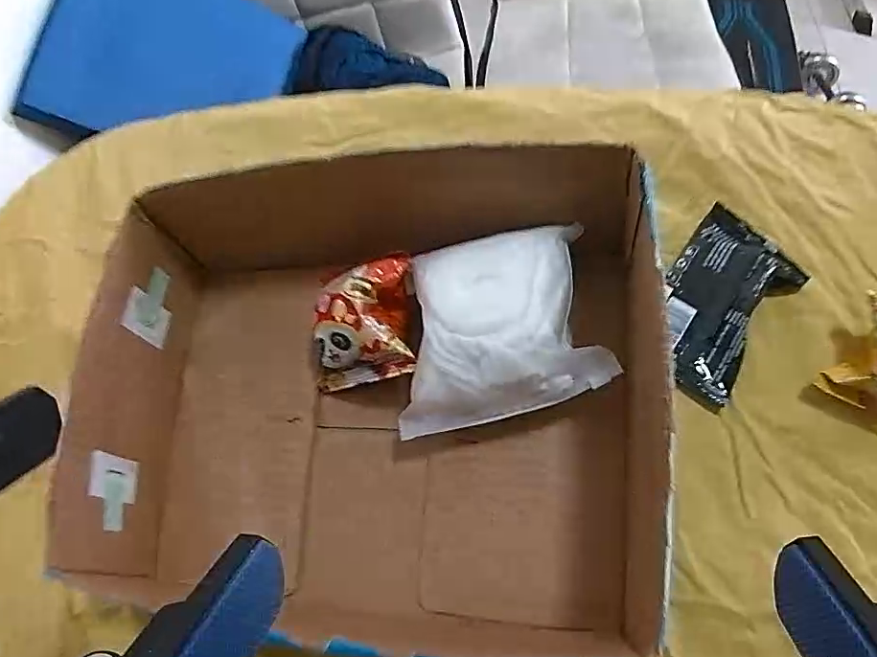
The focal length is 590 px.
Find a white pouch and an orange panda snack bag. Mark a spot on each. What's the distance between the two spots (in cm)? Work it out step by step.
White pouch: at (499, 325), depth ≈ 30.6 cm
Orange panda snack bag: at (358, 325), depth ≈ 32.4 cm
Gap across the image ≈ 8.1 cm
Depth gap = 32.4 - 30.6 = 1.8 cm
Straight-line distance = √(gap across the image² + depth gap²) = √(8.1² + 1.8²) = 8.3 cm
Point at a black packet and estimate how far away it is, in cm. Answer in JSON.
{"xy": [725, 300], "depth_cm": 35.4}
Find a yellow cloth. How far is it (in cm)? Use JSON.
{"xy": [740, 592], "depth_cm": 30.3}
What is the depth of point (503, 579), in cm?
31.8
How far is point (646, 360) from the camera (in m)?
0.281
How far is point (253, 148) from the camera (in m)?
0.452
